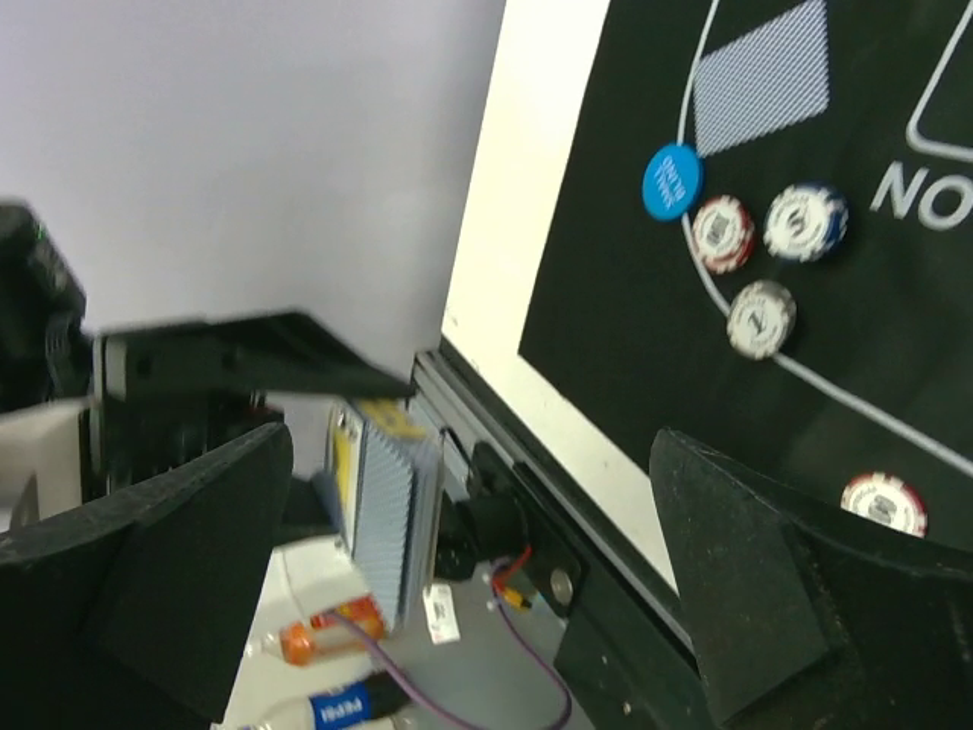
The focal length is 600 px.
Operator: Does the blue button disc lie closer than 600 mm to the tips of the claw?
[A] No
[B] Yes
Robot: B
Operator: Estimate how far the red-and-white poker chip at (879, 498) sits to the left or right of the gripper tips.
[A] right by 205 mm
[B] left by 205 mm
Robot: A
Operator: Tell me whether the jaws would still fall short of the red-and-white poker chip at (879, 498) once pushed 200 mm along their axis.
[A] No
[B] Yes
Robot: A
